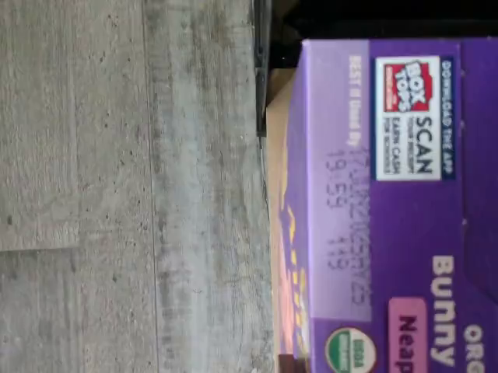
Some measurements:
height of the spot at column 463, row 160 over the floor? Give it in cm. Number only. 27.5
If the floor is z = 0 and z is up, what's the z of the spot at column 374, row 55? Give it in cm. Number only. 27.3
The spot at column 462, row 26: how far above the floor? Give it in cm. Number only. 13.4
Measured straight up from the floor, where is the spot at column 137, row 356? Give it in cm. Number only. 0.0
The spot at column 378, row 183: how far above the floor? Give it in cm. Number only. 27.3
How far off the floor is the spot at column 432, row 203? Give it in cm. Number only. 27.4
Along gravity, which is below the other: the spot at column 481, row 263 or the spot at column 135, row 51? spot at column 135, row 51
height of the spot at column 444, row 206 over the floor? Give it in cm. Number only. 27.5
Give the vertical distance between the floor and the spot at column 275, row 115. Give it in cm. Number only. 7.4
